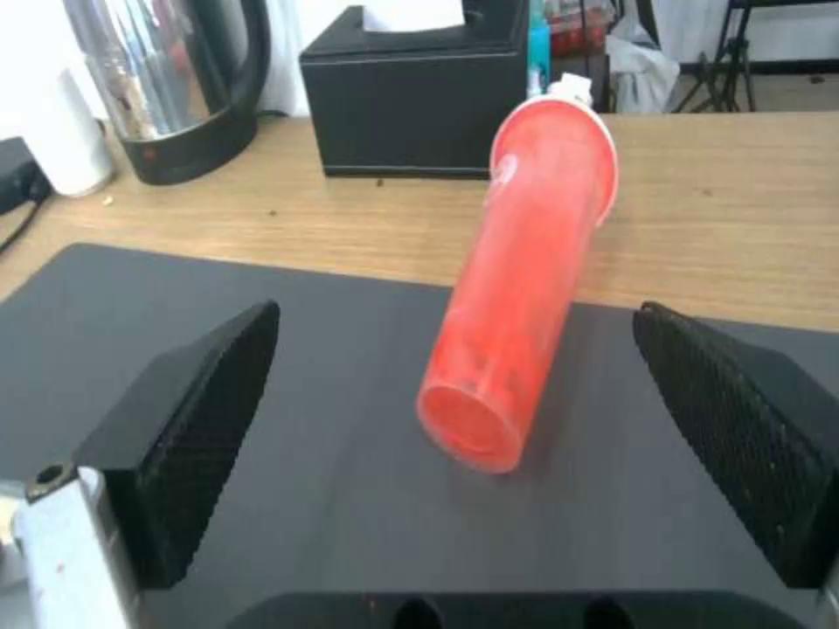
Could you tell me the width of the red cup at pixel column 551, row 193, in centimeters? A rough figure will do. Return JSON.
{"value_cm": 6}

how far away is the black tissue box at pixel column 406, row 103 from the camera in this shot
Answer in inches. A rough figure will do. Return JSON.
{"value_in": 15}

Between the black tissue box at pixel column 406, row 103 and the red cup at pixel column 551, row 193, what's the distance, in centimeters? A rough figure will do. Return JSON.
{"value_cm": 19}

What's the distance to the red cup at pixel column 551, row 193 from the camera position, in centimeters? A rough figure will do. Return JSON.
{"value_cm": 25}

